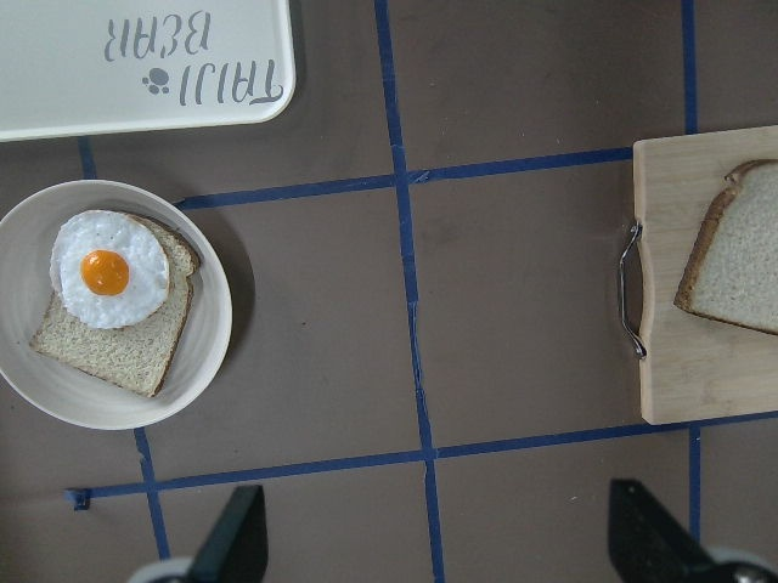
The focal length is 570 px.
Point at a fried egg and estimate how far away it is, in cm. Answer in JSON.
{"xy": [110, 273], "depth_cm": 43.1}
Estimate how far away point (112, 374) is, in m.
0.456
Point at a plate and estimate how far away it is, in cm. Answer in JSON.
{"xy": [63, 391], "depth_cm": 46.2}
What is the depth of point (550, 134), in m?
0.450
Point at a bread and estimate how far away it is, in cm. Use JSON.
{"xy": [727, 286], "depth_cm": 44.9}
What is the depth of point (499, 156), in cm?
45.2
